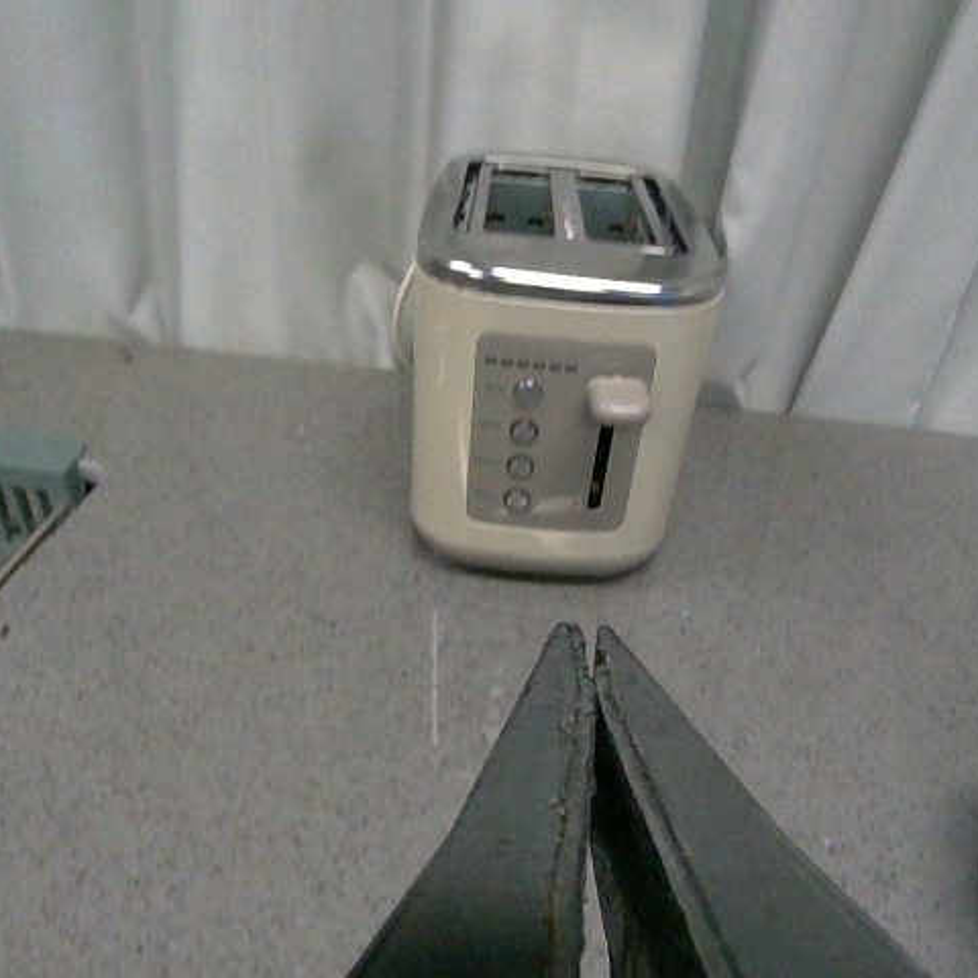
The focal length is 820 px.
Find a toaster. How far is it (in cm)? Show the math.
Pixel: (591, 398)
Endpoints: (413, 352), (699, 381)
Apparent size = sqrt((699 - 413)^2 + (381 - 352)^2) = 287 px
Real size: about 14.3 cm
Depth = focal length * real size / apparent size = 820 * 14.3 / 287 = 40.9 cm
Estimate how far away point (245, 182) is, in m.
0.61
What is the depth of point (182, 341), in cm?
69.1
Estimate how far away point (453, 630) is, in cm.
43.7
